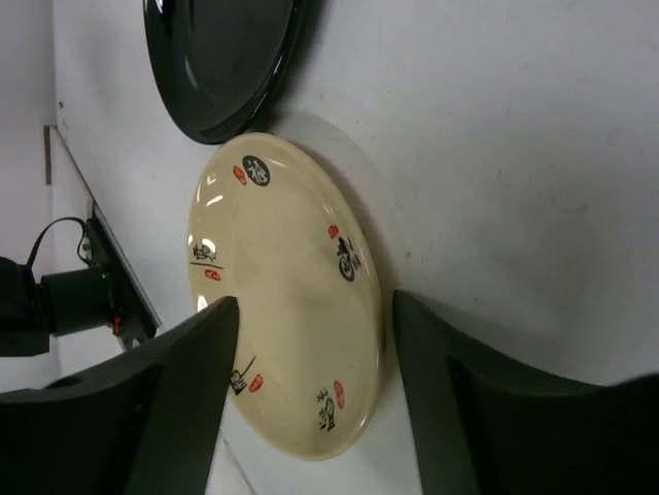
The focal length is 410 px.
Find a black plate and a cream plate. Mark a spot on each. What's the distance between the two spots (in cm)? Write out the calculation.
Black plate: pixel (218, 52), depth ~ 20.4 cm
Cream plate: pixel (278, 242), depth ~ 19.5 cm
Offset across the image ~ 10.2 cm
Depth offset = 20.4 - 19.5 = 0.9 cm
Total distance = sqrt(offset across the image**2 + depth offset**2) = sqrt(10.2**2 + 0.9**2) = 10.2 cm
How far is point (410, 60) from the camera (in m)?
0.13
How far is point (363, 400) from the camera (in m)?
0.16
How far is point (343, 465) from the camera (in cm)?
18.4
